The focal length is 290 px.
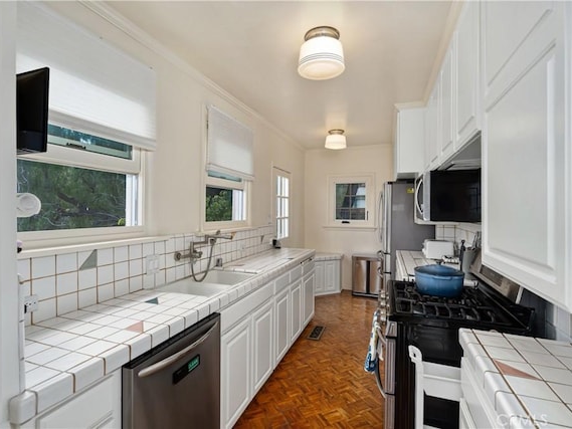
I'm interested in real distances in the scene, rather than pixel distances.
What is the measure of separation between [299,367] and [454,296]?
155 cm

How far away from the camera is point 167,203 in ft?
6.57

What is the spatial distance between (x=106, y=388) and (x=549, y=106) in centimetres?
148

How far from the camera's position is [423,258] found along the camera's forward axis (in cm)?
296

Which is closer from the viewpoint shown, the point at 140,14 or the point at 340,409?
the point at 140,14

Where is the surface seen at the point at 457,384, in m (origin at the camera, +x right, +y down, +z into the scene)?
(0.63, 0.62, 1.06)

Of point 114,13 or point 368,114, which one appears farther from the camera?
point 368,114

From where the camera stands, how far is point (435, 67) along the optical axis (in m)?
2.12

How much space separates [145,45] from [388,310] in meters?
2.15

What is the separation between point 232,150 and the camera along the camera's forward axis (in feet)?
9.12

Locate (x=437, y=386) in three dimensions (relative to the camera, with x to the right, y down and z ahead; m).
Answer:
(0.57, 0.64, 1.08)

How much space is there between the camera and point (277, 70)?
7.30ft

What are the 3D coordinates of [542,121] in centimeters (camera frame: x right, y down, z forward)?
(60, -22, 67)

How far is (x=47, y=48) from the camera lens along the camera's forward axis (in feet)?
4.16

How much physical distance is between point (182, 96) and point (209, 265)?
132 centimetres

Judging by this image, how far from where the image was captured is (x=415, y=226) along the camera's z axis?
3577mm

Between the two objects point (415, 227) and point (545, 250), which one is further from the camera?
point (415, 227)

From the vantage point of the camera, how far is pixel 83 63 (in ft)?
4.63

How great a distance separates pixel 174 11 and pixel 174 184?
1.04 meters

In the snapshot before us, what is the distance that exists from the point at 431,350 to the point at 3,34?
1852 millimetres

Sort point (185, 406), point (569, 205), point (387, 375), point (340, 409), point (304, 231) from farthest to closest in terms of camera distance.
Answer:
1. point (304, 231)
2. point (340, 409)
3. point (387, 375)
4. point (185, 406)
5. point (569, 205)

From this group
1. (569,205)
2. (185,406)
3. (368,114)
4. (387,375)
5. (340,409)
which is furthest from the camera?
(368,114)

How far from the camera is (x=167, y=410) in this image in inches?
45.6
